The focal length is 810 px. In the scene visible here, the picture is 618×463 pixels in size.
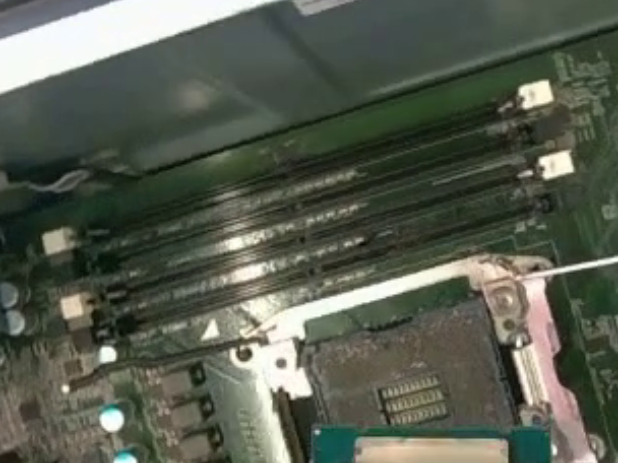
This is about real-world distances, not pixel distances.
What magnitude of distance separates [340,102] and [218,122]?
37 millimetres

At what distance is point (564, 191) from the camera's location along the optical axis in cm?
23.7

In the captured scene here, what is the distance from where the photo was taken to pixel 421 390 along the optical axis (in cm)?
24.5

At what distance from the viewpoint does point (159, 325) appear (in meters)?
0.262

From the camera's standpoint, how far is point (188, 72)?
0.164 m

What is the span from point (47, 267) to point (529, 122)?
6.28 inches

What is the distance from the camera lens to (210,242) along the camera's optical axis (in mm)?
258

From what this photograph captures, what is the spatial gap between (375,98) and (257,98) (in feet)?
0.176

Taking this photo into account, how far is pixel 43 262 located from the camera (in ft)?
0.886

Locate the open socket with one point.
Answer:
(397, 380)

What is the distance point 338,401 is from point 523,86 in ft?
0.360

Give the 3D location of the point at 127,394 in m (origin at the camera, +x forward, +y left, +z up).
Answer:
(0.266, 0.058, -0.053)

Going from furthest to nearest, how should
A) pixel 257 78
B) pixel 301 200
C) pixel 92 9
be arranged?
1. pixel 301 200
2. pixel 257 78
3. pixel 92 9

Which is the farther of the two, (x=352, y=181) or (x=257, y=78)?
(x=352, y=181)

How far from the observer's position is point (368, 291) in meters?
0.248

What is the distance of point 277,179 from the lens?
0.830ft

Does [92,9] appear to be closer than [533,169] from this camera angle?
Yes

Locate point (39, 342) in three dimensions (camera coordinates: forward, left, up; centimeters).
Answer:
(27.1, 8.7, -3.6)
